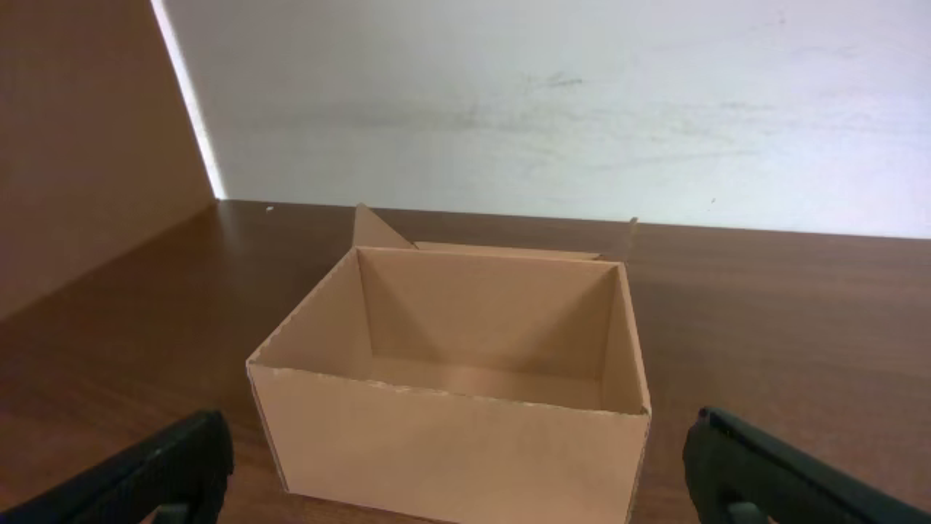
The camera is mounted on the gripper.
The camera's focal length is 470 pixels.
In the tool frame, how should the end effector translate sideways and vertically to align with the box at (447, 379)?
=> Left 2 cm and down 17 cm
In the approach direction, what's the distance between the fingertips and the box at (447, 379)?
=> 22 cm
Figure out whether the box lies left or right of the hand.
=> Left
